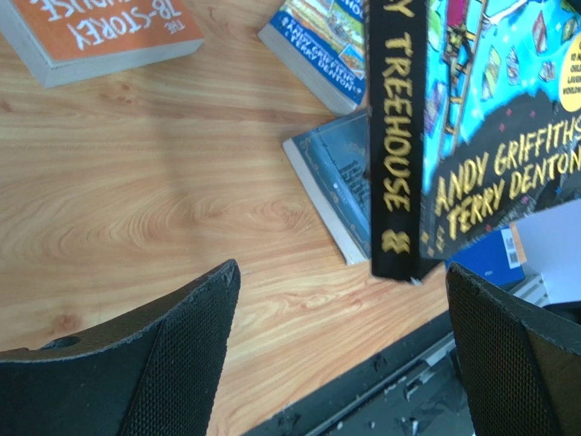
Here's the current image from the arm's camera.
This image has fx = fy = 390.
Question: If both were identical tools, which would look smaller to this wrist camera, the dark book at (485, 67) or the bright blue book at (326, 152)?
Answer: the bright blue book

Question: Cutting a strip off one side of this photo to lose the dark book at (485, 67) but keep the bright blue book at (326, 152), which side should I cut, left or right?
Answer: right

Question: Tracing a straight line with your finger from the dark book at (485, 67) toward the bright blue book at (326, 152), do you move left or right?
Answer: left

